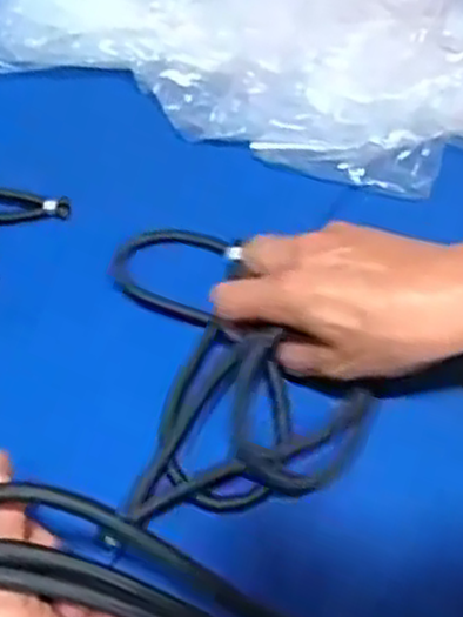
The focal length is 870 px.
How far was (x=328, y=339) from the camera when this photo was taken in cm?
44.5

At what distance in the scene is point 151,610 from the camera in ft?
1.075

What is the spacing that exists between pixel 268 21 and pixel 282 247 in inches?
12.44

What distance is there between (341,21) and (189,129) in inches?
6.51

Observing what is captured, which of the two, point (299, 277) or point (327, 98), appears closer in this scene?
point (299, 277)

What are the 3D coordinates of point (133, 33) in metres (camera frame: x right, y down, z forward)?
(-0.084, -0.238, 0.726)

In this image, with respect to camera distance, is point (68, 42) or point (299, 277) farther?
point (68, 42)

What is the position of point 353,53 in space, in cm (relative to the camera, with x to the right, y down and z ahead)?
(9.7, -20.4, 68.6)

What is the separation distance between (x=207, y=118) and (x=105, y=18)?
0.159 m

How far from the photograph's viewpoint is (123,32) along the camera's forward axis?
2.391 feet

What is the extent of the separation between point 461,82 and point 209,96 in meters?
0.192

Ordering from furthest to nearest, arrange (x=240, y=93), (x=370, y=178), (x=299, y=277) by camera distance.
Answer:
(x=240, y=93)
(x=370, y=178)
(x=299, y=277)

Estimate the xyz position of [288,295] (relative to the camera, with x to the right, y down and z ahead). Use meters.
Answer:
(0.029, -0.007, 0.447)

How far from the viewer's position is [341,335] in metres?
0.440

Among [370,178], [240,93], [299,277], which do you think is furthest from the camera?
[240,93]

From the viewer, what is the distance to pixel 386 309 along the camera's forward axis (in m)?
0.431

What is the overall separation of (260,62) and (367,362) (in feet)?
1.109

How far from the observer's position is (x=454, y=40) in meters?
0.694

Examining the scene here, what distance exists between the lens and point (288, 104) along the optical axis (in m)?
0.667

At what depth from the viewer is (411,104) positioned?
2.146 ft

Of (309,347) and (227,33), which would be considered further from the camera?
(227,33)

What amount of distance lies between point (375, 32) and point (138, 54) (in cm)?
20.0

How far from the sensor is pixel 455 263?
17.05 inches
